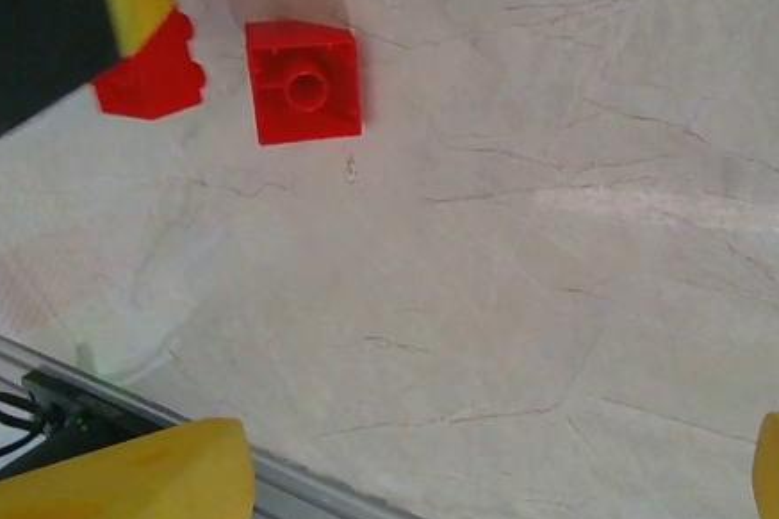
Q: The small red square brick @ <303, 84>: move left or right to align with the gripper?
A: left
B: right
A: B
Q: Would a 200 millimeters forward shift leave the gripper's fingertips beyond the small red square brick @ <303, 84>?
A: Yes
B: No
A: A
